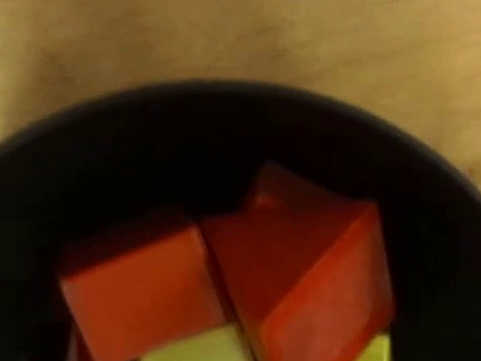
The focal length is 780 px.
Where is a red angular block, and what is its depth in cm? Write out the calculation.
Position in the image: (137, 286)
Edges: (72, 315), (209, 260)
Size in the image = sqrt((209 - 72)^2 + (315 - 260)^2) = 148 px
Actual size: about 3.6 cm
Distance from the camera = focal length * actual size / size in the image = 780 * 3.6 / 148 = 19.0 cm
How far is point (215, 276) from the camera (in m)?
0.193
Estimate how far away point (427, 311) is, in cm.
20.1
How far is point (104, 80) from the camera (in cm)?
22.5
